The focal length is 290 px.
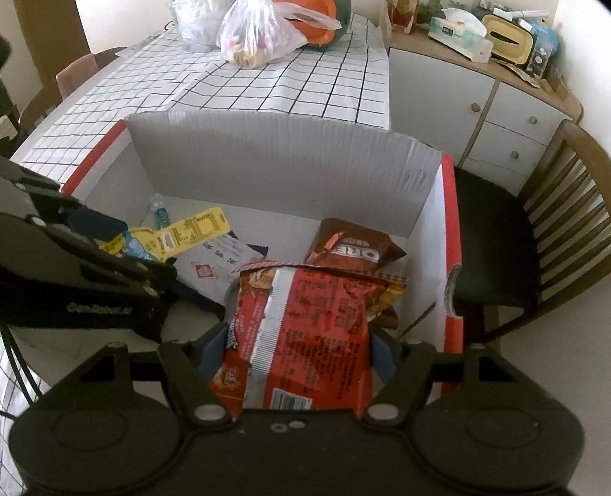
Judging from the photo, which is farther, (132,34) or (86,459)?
(132,34)

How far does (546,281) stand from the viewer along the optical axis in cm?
57.8

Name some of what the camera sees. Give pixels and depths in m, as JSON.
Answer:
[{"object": "brown Oreo pack", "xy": [351, 247], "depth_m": 0.196}, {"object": "red snack bag", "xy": [304, 325], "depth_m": 0.121}]

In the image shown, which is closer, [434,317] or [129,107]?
[434,317]

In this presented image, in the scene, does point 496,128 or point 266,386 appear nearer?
point 266,386

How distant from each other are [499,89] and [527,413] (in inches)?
31.35

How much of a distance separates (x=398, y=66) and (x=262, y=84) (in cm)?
36.6

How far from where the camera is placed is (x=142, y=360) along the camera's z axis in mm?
74

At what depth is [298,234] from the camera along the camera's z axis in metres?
0.268

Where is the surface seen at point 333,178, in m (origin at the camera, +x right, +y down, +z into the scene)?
(0.023, -0.056, 0.228)

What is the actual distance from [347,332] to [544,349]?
0.853 metres

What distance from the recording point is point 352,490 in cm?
3.5

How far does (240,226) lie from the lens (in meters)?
0.272

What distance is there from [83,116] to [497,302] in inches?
39.70

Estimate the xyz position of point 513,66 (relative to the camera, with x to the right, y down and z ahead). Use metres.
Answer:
(0.594, -0.523, 0.555)

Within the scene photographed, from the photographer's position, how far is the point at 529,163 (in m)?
0.670

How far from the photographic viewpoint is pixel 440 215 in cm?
16.5

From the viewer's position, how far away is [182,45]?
57.9cm
